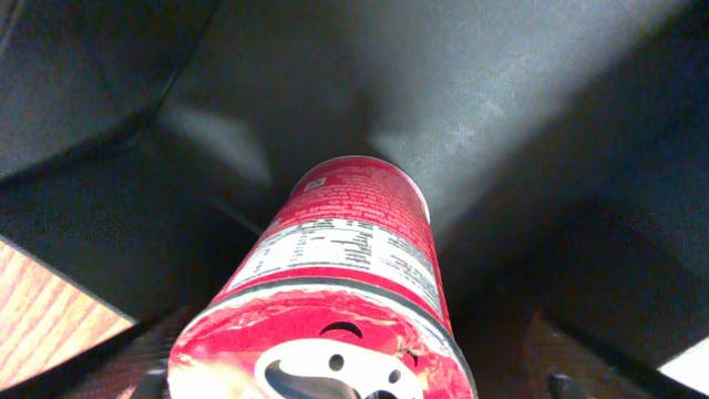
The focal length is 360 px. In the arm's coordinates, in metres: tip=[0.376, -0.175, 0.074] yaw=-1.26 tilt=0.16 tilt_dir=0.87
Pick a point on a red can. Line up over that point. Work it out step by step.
Red can: pixel (324, 325)
Where the gripper would land: (370, 216)
Error right in the picture ≈ -0.004 m
Error up in the picture ≈ 0.017 m, after correcting for the viewing angle (in raw pixels, the point is below the landing spot)
Picture right, in the arm's axes = (cos(yaw), sin(yaw)) = (cos(-1.26), sin(-1.26)) = (0.306, -0.952)
Picture up, in the arm's axes = (-sin(yaw), cos(yaw)) = (0.952, 0.306)
Move = error right × picture right + error up × picture up = -0.004 × (0.306, -0.952) + 0.017 × (0.952, 0.306) = (0.015, 0.009) m
Target = tip + move = (0.376, -0.175) + (0.015, 0.009) = (0.391, -0.166) m
Distance to move = √(0.015² + 0.009²) = 0.017 m
Lined up before the move (within 0.02 m)? 0.017 < 0.02, so yes
